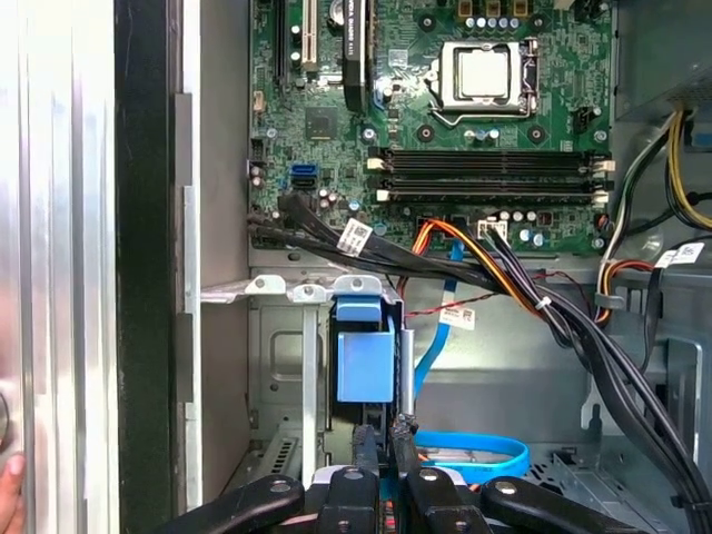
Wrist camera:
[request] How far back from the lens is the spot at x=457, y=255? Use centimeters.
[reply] 26.3 centimetres from the camera.
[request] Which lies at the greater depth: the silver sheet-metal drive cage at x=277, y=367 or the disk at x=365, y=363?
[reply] My answer is the silver sheet-metal drive cage.
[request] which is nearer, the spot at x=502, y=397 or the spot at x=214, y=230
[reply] The spot at x=214, y=230 is closer.
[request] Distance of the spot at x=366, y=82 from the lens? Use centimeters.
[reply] Depth: 24.6 centimetres.
